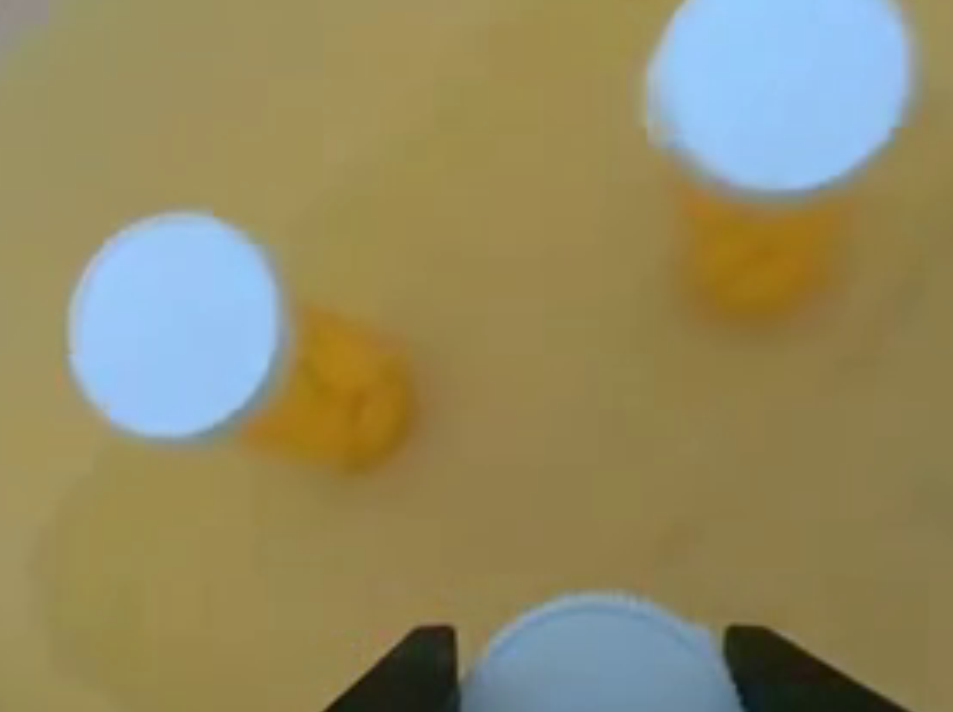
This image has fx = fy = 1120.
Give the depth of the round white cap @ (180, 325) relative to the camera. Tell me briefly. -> From the lens, the round white cap @ (180, 325) is about 12 cm away.
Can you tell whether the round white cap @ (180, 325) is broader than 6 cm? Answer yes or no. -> no
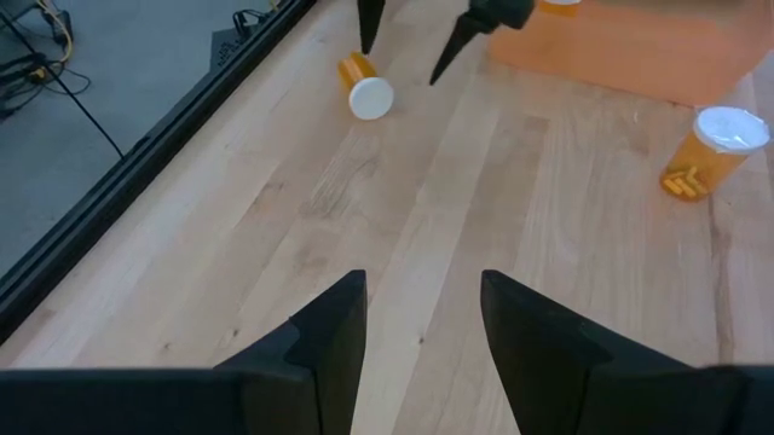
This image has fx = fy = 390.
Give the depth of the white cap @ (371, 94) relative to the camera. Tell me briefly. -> From the lens, the white cap @ (371, 94) is about 39 cm away.
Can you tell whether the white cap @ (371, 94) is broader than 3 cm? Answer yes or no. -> yes
